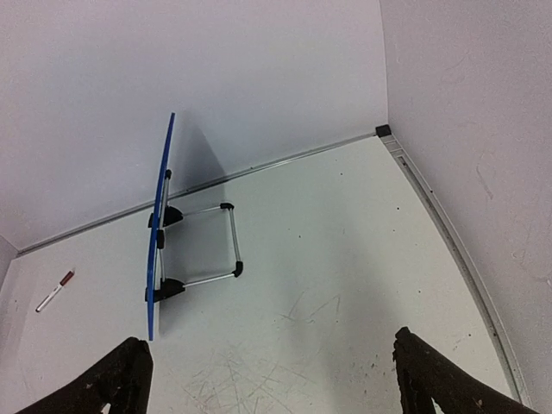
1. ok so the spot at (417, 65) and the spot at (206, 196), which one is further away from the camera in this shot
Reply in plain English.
The spot at (206, 196) lies farther out.
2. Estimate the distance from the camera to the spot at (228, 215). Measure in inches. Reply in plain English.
Close to 21.3 inches.
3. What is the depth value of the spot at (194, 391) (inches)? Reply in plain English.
About 13.5 inches.
